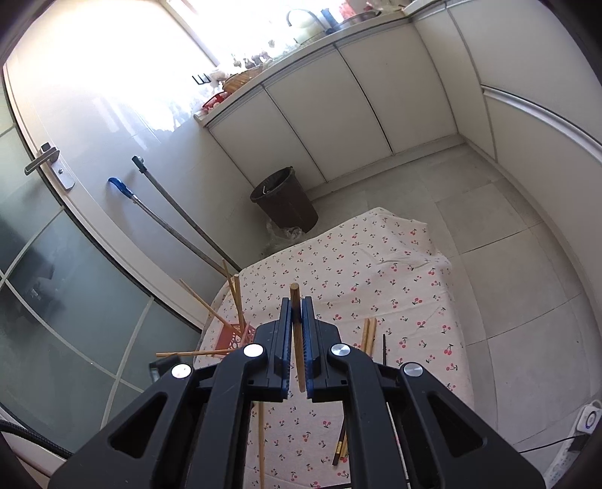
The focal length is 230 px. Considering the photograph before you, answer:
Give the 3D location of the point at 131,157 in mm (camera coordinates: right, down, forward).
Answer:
(-639, -353, 676)

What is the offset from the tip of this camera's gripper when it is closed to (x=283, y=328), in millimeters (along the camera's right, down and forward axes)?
(-7, -1, -31)

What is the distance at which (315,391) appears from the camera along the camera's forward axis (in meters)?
0.068

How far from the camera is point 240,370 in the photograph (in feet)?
0.226

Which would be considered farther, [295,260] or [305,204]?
[305,204]

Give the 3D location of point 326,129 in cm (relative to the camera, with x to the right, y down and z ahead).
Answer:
(14.9, -59.4, 105.0)

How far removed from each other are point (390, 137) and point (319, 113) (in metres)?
0.380

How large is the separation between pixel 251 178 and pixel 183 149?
46.7 cm

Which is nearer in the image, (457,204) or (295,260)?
(295,260)

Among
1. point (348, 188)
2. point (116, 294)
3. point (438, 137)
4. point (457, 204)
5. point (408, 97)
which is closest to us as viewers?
point (116, 294)

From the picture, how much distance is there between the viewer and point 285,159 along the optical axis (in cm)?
119.8

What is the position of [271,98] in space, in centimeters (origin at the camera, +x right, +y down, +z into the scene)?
(-12.7, -73.6, 96.5)

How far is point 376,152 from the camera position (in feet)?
3.590

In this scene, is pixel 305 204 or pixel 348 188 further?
pixel 348 188

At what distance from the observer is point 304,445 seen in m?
0.267

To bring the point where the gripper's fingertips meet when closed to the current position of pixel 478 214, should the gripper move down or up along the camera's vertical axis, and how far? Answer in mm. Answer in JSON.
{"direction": "up", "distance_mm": 160}

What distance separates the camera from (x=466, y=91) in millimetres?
566

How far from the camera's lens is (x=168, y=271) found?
720 mm

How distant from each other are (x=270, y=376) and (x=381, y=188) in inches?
46.22

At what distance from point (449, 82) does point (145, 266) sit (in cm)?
136.5

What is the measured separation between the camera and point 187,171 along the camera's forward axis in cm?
93.9

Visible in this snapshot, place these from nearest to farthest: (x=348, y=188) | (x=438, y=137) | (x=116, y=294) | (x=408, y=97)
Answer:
(x=116, y=294)
(x=408, y=97)
(x=438, y=137)
(x=348, y=188)

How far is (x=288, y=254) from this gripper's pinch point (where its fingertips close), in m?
0.518

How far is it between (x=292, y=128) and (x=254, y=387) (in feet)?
3.920

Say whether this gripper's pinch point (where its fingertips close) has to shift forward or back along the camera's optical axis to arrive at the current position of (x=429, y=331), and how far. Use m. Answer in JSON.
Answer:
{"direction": "forward", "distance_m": 0.171}

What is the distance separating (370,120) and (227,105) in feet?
2.386

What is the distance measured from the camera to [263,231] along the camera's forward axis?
51.21 inches
